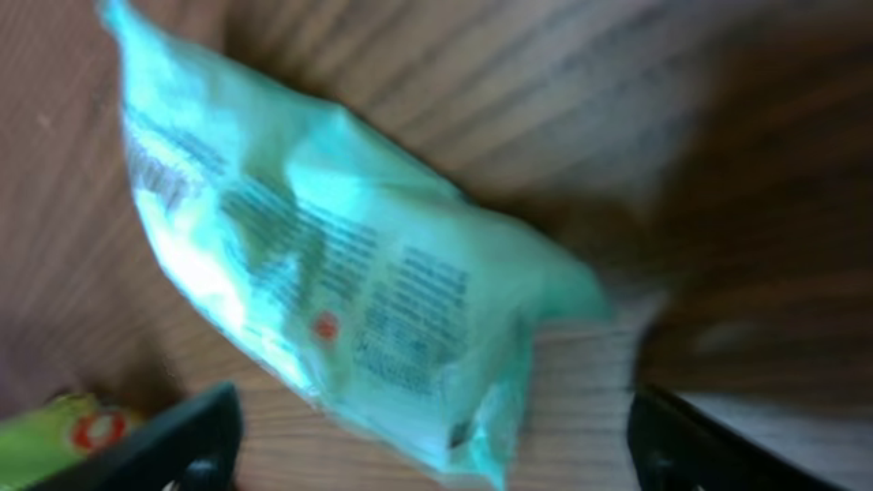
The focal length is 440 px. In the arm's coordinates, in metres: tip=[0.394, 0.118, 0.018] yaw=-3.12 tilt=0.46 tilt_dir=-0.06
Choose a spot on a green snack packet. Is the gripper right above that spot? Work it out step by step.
Green snack packet: pixel (383, 288)
Where the gripper would land: (431, 405)
Error right in the picture ≈ -0.014 m
Error up in the picture ≈ 0.023 m
Picture right, in the arm's axes = (cos(yaw), sin(yaw)) = (cos(-3.12), sin(-3.12)) = (-1.000, -0.022)
Picture up, in the arm's axes = (-sin(yaw), cos(yaw)) = (0.022, -1.000)
Move = error right * picture right + error up * picture up = -0.014 * (-1.000, -0.022) + 0.023 * (0.022, -1.000) = (0.015, -0.023) m
Target = tip + move = (0.394, 0.118) + (0.015, -0.023) = (0.409, 0.095) m
Length of the move = sqrt(0.015^2 + (-0.023)^2) = 0.027 m
Lined up (within 0.02 m)? 0.027 >= 0.02, so no
